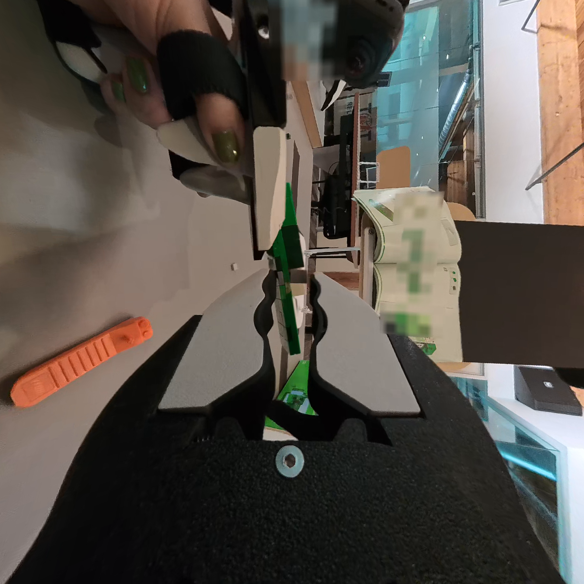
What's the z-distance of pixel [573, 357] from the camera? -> 48.7 centimeters.
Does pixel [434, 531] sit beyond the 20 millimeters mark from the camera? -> Yes.
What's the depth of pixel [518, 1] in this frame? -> 351.0 centimeters.
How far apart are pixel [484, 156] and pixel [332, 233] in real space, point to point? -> 281.0 centimeters.
